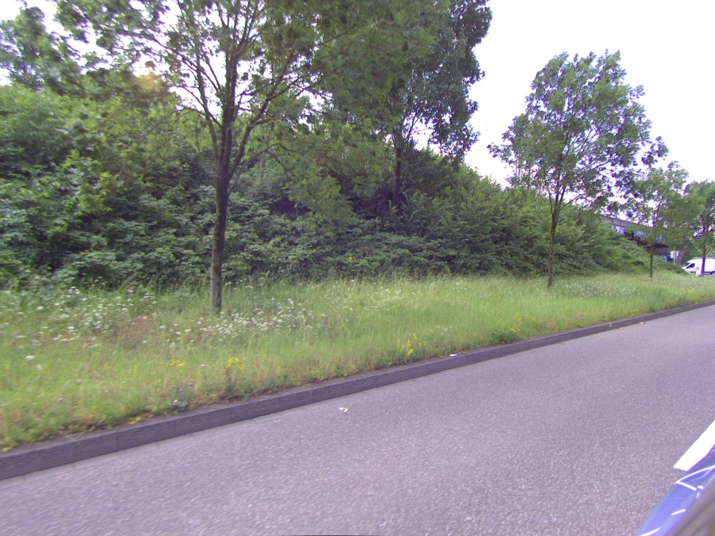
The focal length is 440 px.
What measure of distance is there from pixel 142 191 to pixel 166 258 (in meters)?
3.60

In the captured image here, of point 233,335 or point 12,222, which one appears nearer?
point 233,335

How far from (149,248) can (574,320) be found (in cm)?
997

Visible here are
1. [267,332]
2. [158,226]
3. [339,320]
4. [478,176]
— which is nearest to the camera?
[267,332]

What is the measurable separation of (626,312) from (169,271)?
39.2 ft

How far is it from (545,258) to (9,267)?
71.0ft

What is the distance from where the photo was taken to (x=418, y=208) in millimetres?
19448

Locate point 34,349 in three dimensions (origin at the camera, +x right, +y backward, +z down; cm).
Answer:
(-442, -586, 107)

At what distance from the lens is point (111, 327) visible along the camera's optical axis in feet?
23.8

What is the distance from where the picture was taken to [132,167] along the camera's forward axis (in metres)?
13.2

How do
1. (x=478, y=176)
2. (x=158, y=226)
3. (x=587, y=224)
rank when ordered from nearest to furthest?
(x=158, y=226)
(x=587, y=224)
(x=478, y=176)

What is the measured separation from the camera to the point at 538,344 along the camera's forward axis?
8460mm

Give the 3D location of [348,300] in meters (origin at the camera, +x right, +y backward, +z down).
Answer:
(-0.21, -10.37, 0.72)

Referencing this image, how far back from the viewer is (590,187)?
16.3 m

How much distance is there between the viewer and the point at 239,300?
361 inches

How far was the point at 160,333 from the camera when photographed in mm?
6774

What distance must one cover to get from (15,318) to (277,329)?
4.04m

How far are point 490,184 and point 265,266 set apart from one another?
70.4 feet

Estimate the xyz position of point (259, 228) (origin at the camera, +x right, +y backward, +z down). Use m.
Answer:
(-3.08, -13.82, -1.18)

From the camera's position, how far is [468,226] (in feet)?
64.2

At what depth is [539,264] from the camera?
22619 millimetres

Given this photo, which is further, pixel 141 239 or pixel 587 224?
pixel 587 224

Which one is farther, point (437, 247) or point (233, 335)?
point (437, 247)
